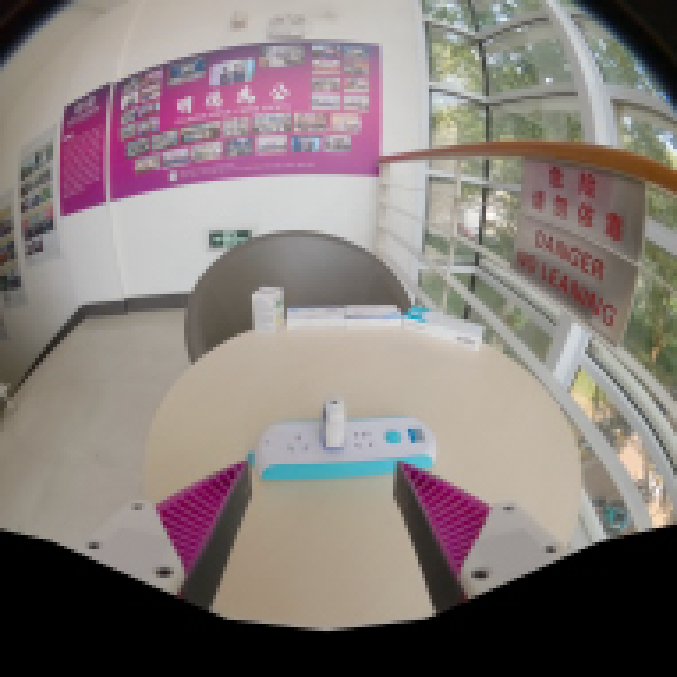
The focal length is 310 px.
> Does this frame include the round beige table?
yep
> How far does the small white plastic charger lie from the point of view of this shot in centimetres?
roughly 27.6 cm
> From the camera's point of view, which is nearer: the white power strip or the spot at 430,405?
the white power strip
> From where this photo was taken, how far away is the spot at 295,469 in centimetres?
roughly 28.4 cm
